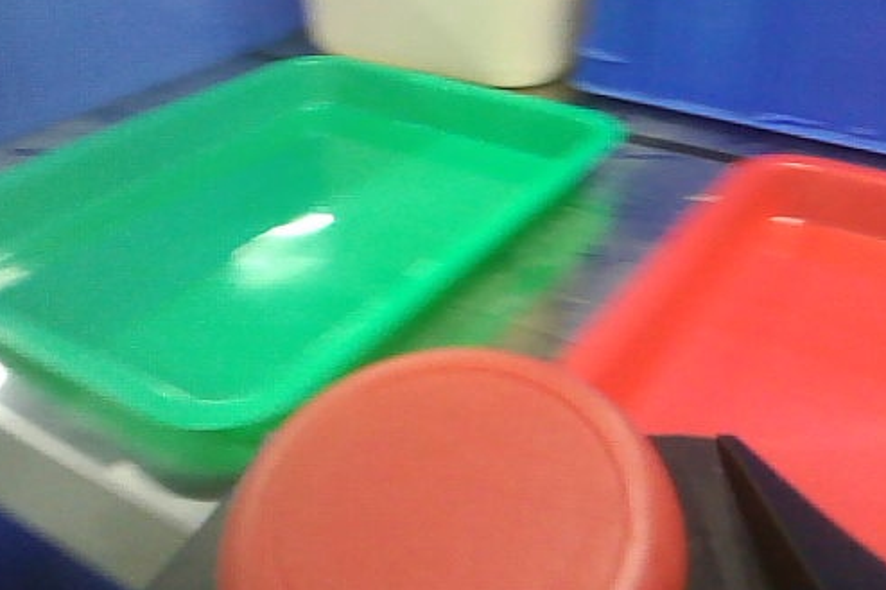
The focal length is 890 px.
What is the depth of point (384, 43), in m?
0.683
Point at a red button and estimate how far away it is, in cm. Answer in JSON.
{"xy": [454, 544], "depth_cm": 6.8}
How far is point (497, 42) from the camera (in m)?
0.635
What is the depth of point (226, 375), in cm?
37.3
